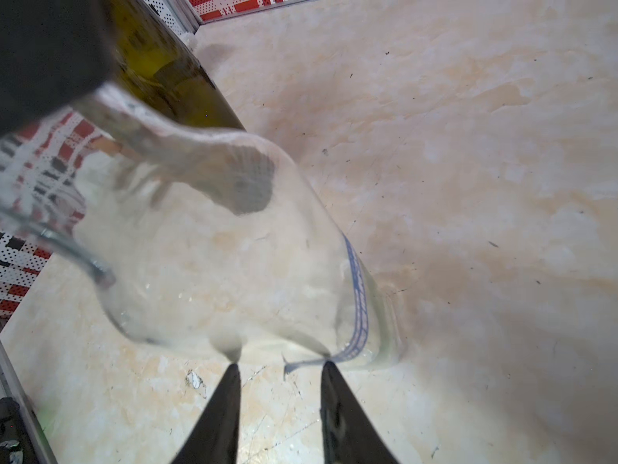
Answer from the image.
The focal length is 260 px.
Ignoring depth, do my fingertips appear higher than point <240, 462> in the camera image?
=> yes
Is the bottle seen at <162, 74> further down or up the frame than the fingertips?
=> up
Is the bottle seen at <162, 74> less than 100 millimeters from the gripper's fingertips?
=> no
